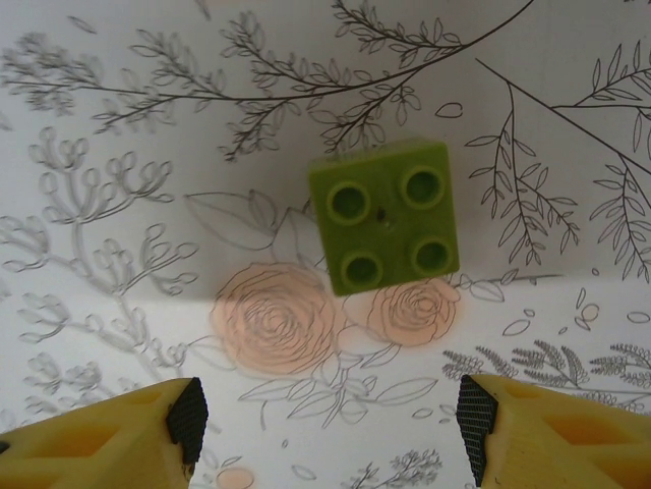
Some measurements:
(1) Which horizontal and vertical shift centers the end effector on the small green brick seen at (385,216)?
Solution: Right: 1.2 centimetres, up: 4.0 centimetres
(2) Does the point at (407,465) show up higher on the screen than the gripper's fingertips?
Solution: No
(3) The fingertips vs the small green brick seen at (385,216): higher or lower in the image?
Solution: Lower
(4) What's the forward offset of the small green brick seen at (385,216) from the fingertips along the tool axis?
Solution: 1.3 centimetres
